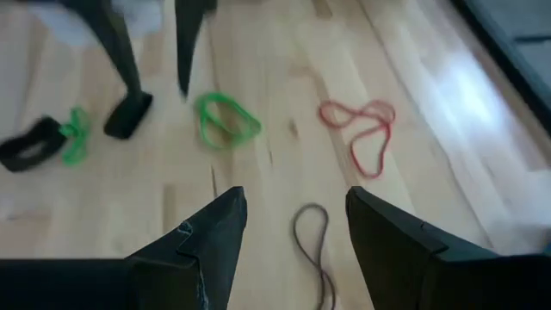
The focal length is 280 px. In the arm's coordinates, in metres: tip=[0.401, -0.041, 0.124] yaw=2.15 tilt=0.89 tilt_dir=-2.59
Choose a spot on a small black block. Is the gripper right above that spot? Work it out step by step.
Small black block: pixel (126, 116)
Where the gripper would land: (280, 259)
Offset right in the image ≈ -0.141 m
Offset up in the image ≈ 0.116 m
Image right, in the arm's axes = (cos(yaw), sin(yaw)) = (cos(2.15), sin(2.15)) = (-0.547, 0.837)
Image up, in the arm's axes = (-sin(yaw), cos(yaw)) = (-0.837, -0.547)
Move = offset right × image right + offset up × image up = -0.141 × (-0.547, 0.837) + 0.116 × (-0.837, -0.547) = (-0.020, -0.181) m
Target = tip + move = (0.401, -0.041) + (-0.020, -0.181) = (0.381, -0.222) m
Distance to move = √((-0.020)² + (-0.181)²) = 0.182 m
Lined up (within 0.02 m)? 0.182 ≥ 0.02, so no
